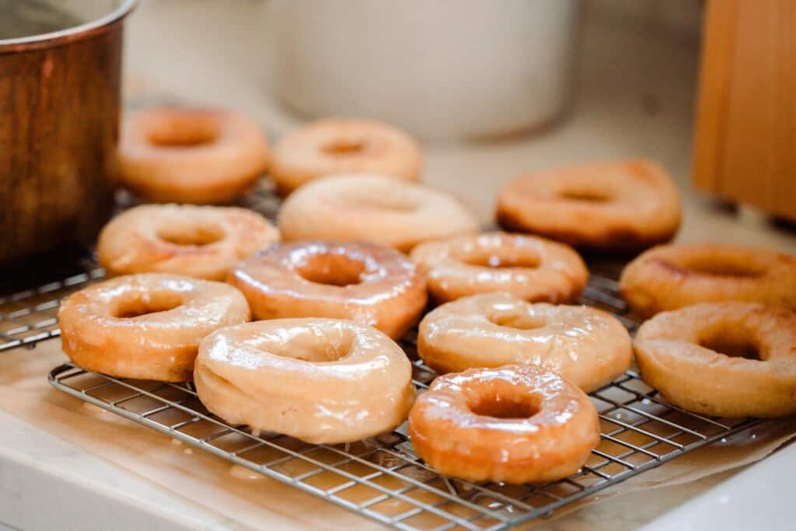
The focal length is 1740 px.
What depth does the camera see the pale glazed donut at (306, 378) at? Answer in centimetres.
72.9 cm

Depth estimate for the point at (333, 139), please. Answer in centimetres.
104.0 cm

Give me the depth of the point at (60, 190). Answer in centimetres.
87.2 cm

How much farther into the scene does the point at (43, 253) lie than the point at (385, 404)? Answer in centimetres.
13.9 cm

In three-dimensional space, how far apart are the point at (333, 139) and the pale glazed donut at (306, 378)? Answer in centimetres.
33.4 cm

